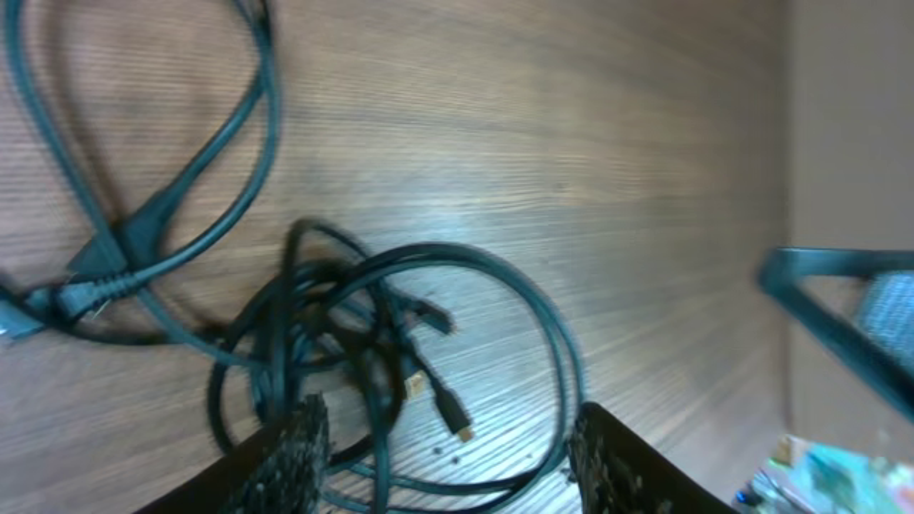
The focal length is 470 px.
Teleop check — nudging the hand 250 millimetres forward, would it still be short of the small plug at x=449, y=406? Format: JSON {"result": false}
